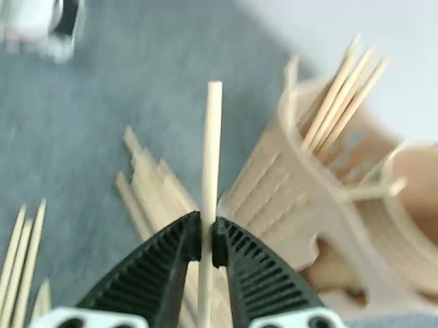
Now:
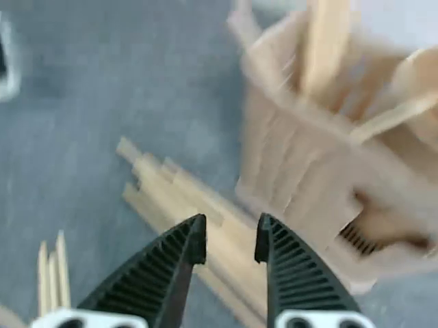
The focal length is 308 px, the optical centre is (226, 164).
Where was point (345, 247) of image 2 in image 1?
hidden
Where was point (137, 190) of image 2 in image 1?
[129, 182]
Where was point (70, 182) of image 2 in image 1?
[70, 154]
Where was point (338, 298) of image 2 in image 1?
on the gripper
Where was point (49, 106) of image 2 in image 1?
[70, 80]
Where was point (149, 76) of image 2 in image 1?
[168, 84]
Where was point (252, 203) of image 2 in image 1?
hidden
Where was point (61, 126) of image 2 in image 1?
[76, 101]
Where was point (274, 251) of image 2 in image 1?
on the gripper
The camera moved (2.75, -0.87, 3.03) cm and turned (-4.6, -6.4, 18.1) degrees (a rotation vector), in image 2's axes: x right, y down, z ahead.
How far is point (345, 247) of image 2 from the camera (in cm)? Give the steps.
In image 1: hidden, so can't triangulate
Estimated depth ≈ 20.9 cm
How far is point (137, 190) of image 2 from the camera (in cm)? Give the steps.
In image 1: (129, 182)
Lens distortion: small
With the camera's turn undone = (129, 182) rotated by (4.6, 6.4, -18.1) degrees = (172, 181)
Disparity in x = 172 - 137 = 35 px
Pixels from centre = 172 - 226 = -54 px
Depth = (focal length · move right - pixels from centre · move ahead) / disparity = (308 · 2.75 - (-54) · 3.03) / 35 = (847 - (-163.62)) / 35 = 1010.62 / 35 = 28.9 cm
